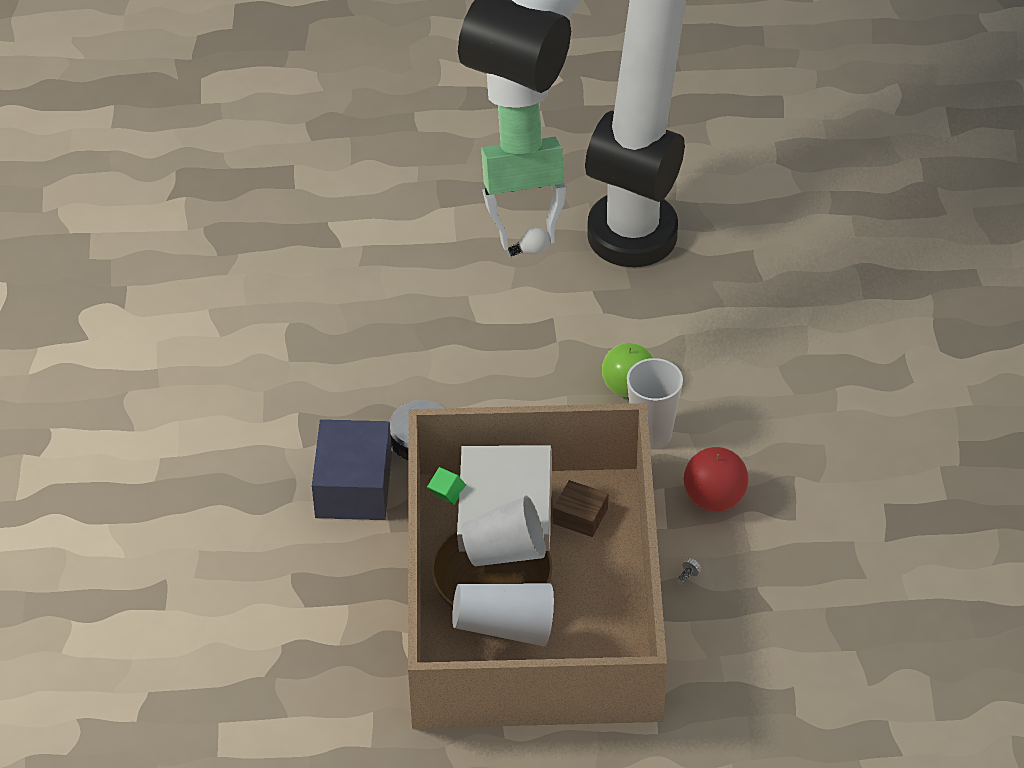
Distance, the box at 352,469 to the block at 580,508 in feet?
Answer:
1.0 feet
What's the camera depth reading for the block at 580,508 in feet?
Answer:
10.9 feet
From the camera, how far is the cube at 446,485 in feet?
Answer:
10.7 feet
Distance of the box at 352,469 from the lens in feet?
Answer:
10.9 feet
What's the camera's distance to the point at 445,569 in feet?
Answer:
10.7 feet
